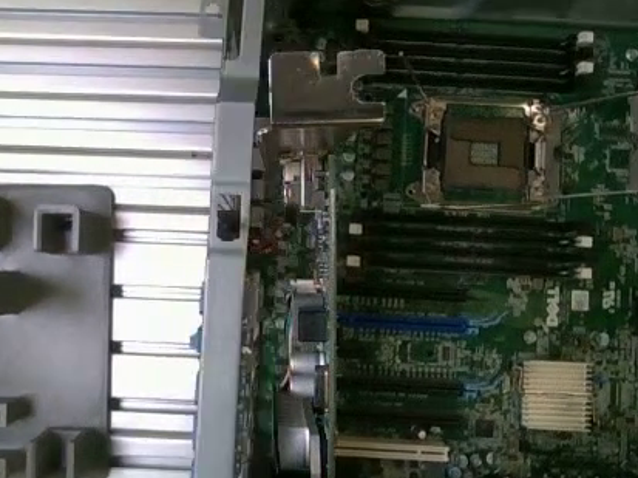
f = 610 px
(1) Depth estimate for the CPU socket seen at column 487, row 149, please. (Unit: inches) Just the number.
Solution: 16.1
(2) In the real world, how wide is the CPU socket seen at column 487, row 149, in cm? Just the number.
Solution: 8.6
